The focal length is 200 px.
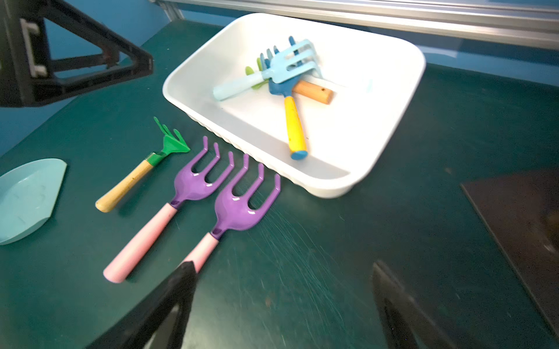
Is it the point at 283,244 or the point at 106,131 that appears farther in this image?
the point at 106,131

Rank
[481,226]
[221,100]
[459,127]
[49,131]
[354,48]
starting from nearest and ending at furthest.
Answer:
[481,226], [459,127], [354,48], [221,100], [49,131]

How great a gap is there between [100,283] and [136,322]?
0.29m

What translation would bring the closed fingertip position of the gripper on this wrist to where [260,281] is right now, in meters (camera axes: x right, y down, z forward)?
(-0.022, 0.074, 0.134)

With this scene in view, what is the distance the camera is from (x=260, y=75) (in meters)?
0.36

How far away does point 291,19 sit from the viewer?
0.36 metres

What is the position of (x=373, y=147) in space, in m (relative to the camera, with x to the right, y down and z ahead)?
(0.102, -0.020, 0.211)

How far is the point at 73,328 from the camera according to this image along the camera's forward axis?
239mm

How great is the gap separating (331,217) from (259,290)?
0.387ft

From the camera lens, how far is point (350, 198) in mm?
259

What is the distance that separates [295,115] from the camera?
316 millimetres

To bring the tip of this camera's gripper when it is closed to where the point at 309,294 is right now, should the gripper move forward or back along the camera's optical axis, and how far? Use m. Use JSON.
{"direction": "forward", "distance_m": 0.120}

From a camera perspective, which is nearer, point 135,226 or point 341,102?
point 135,226

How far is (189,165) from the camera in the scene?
0.32m

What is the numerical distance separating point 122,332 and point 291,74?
351 millimetres

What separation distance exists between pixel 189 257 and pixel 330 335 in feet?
0.58

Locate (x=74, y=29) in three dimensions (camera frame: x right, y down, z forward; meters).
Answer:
(-0.126, -0.079, 0.121)

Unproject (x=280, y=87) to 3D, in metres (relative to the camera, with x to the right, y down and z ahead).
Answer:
(0.004, -0.133, 0.353)

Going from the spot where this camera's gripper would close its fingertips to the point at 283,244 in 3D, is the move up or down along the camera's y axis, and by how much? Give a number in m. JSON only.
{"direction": "down", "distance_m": 0.040}

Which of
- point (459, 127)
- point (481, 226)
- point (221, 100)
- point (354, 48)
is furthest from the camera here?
point (221, 100)

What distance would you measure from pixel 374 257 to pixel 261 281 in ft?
0.43

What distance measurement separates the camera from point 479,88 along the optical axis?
12.15 inches

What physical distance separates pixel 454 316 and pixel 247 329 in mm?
205

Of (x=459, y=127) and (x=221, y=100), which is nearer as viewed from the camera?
(x=459, y=127)

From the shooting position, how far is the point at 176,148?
0.35m

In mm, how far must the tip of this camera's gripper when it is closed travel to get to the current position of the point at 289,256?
151

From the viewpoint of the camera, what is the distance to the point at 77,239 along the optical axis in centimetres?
30.0
